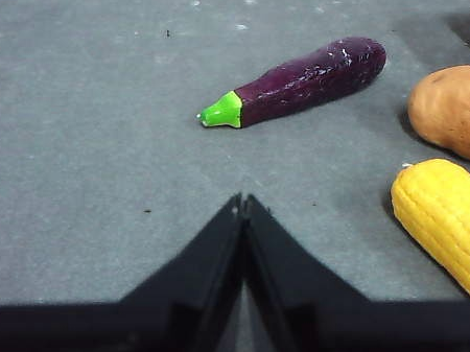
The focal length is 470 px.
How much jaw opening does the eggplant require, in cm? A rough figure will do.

4

